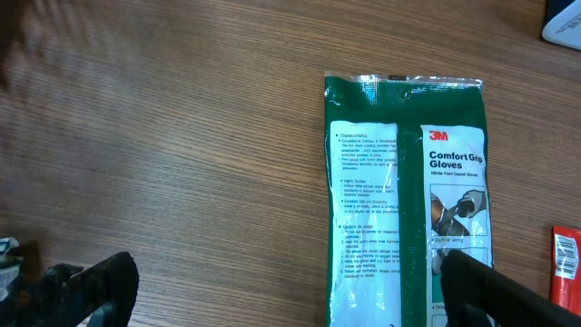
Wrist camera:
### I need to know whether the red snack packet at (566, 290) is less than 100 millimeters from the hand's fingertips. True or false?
false

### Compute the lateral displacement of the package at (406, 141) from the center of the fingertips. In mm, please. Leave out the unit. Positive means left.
-90

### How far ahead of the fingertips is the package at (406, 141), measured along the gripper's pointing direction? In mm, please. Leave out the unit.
145

